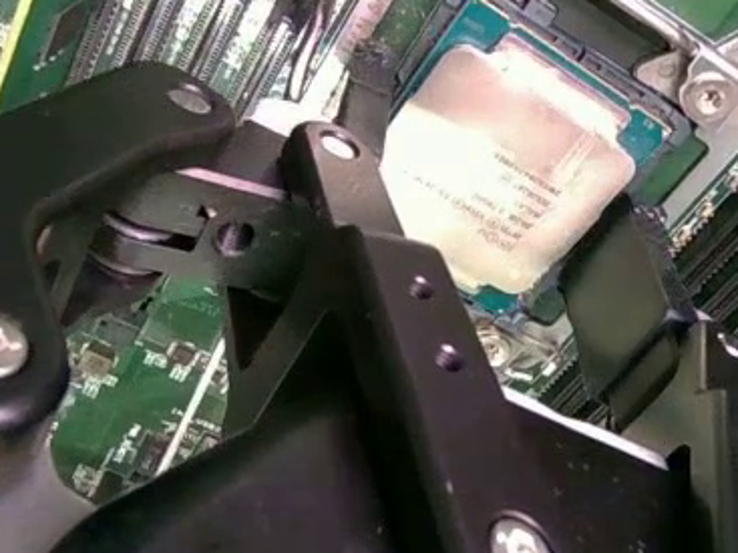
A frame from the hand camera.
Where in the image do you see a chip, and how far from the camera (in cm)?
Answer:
x=501, y=149, 13.8 cm
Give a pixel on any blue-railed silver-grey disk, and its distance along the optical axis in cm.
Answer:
No blue-railed silver-grey disk visible
